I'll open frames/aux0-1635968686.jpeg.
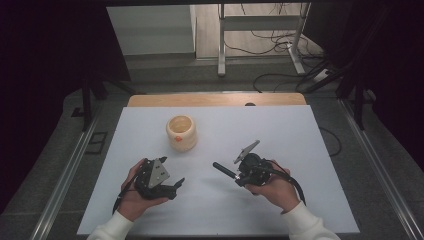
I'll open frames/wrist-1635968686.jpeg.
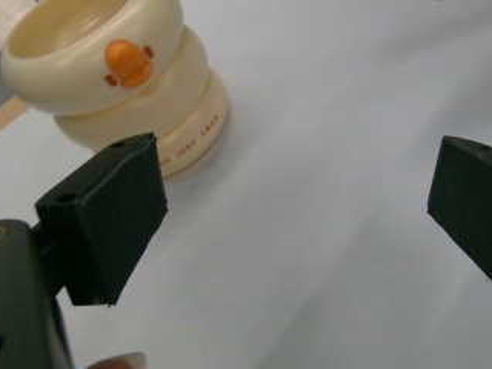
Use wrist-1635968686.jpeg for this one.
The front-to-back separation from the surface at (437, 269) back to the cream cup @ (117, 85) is 0.9 inches.
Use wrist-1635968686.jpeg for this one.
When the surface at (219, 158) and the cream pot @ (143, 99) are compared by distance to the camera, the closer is the cream pot @ (143, 99).
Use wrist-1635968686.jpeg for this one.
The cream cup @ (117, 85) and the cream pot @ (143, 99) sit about 0.8 inches from each other.
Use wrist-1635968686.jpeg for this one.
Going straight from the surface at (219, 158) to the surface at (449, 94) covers 6.0 inches.
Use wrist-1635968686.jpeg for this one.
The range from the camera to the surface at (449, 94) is 7.6 inches.
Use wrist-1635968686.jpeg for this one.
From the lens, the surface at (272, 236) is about 7.3 inches away.
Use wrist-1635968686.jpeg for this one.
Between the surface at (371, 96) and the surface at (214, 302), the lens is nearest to the surface at (214, 302).
